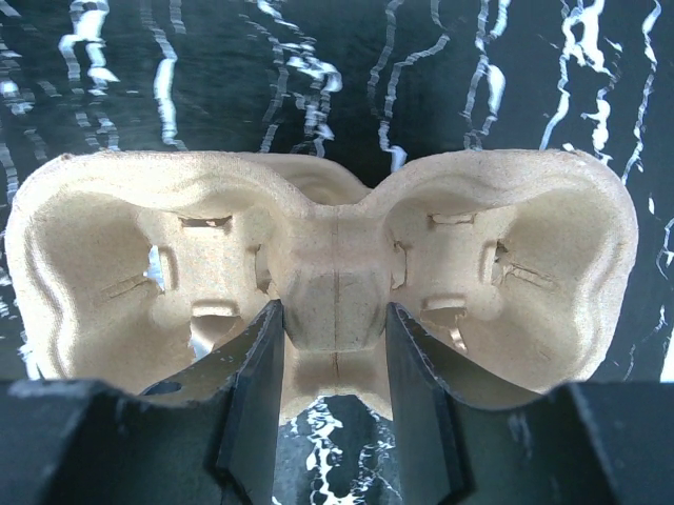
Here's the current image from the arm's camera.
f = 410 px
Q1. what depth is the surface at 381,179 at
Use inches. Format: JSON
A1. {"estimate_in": 10.4}

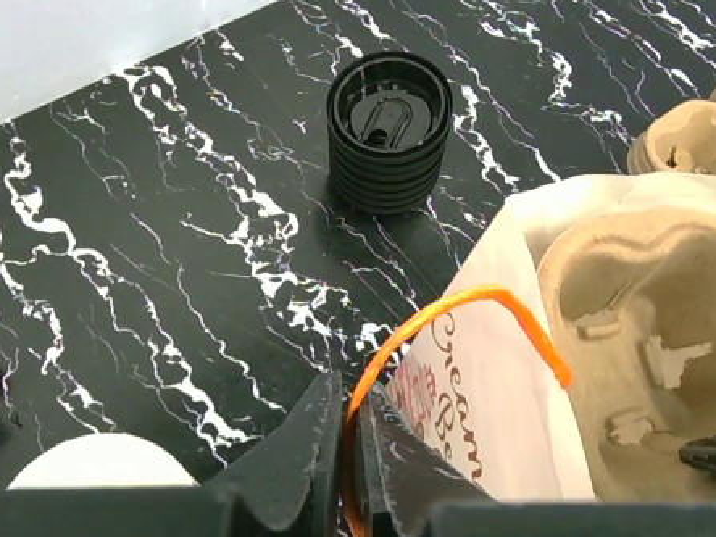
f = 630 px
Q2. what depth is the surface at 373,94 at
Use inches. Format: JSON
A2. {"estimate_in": 18.8}

